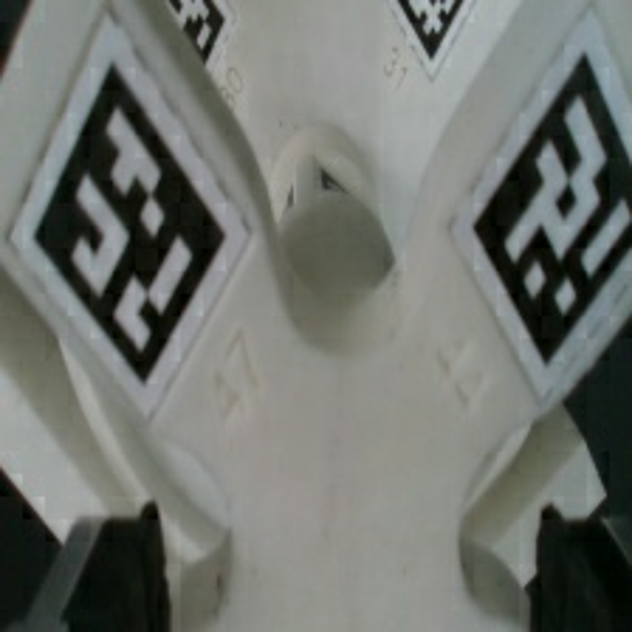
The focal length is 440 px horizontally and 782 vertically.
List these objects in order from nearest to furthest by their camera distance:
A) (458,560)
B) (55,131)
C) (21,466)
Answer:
1. (55,131)
2. (458,560)
3. (21,466)

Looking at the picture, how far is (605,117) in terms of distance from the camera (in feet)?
0.217

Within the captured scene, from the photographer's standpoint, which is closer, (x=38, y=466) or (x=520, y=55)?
(x=520, y=55)

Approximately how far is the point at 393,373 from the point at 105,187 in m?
0.046

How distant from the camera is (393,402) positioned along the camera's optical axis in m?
0.074

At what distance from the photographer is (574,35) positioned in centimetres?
6.3

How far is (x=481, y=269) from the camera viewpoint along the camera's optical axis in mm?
70

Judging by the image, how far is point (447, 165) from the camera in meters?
0.067

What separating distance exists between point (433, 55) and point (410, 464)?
11.3 centimetres

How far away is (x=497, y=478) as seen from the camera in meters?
0.194

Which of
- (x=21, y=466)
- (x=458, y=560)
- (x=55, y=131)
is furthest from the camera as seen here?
(x=21, y=466)

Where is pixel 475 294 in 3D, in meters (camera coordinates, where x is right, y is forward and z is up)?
(0.025, 0.071, 0.001)

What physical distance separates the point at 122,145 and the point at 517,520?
17.8 cm

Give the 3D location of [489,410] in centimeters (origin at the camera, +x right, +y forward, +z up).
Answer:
(2.9, 7.6, -1.0)

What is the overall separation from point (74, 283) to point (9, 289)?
0.448 feet

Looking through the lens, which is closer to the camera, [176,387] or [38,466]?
[176,387]

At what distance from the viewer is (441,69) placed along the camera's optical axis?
16.5 centimetres

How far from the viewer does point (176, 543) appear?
7.62 inches

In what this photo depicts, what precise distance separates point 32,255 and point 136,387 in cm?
1.8

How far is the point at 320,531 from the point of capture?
0.257ft

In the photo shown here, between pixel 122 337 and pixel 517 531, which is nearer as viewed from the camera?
pixel 122 337

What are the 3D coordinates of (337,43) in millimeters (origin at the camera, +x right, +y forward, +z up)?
(6, 161, 54)
